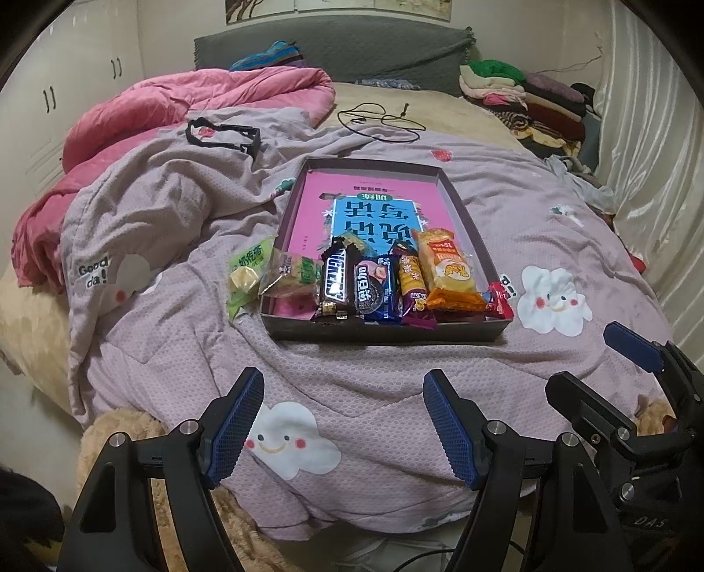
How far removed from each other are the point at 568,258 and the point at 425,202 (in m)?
0.245

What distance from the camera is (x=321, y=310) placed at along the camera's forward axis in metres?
0.207

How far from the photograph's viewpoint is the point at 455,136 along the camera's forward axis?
2.126 ft

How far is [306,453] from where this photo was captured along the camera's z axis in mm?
192

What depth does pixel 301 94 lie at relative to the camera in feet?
2.398

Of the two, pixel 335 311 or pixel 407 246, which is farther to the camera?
pixel 407 246

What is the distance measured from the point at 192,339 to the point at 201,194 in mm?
209

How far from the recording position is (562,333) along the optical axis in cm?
24.4

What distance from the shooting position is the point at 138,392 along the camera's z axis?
0.646ft

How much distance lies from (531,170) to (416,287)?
633 mm

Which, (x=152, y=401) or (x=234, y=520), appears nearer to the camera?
(x=234, y=520)

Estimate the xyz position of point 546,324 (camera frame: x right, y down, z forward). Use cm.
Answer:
(23.4, 2.7, 25.4)

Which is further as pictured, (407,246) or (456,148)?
(456,148)

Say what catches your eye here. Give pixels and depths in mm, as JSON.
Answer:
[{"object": "pink duvet", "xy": [198, 101], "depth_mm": 582}, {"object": "green snack pack", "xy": [247, 273], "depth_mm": 241}, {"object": "shallow dark box", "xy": [458, 203], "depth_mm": 343}, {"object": "Oreo pack", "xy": [373, 286], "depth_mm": 220}, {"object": "red candy", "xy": [500, 299], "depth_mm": 218}, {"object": "orange cake pack", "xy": [447, 269], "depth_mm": 206}]

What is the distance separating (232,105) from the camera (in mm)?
617

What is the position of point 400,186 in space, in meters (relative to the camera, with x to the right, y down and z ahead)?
(0.086, -0.182, 0.397)

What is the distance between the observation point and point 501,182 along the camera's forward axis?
448 mm

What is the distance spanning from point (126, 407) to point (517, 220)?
0.583 metres
